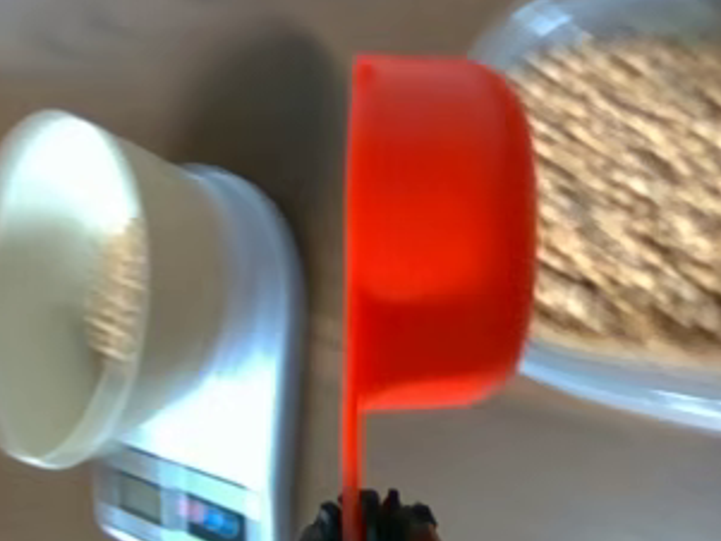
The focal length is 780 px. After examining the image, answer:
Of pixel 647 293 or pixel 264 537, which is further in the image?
pixel 264 537

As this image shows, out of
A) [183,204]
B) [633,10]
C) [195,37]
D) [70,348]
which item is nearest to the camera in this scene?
[633,10]

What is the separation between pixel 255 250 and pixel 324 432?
9.5 centimetres

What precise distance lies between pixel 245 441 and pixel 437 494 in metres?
0.103

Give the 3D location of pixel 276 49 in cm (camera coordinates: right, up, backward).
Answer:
(-4.6, 12.0, -42.6)

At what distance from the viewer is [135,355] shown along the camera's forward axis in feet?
1.043

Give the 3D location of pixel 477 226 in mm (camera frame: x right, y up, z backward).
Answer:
(14, 5, -95)

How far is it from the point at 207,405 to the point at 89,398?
7.2 cm

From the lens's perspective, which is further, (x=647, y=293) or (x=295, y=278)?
(x=295, y=278)

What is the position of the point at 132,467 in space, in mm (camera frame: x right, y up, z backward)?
(-134, -117, -451)

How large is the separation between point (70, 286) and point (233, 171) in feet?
0.381

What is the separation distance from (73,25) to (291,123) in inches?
10.80

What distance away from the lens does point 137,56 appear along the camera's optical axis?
52.1 centimetres

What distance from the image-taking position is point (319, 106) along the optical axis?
40.1 cm

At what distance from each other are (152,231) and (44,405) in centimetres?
14.3

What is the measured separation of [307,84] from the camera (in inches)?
16.05

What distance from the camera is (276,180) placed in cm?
41.7

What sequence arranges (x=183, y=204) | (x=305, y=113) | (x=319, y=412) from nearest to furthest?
(x=183, y=204), (x=319, y=412), (x=305, y=113)

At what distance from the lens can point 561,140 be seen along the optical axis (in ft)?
0.794

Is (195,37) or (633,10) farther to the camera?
(195,37)

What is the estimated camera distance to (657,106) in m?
0.229

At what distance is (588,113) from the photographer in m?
0.238

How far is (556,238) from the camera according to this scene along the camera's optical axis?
0.240 meters
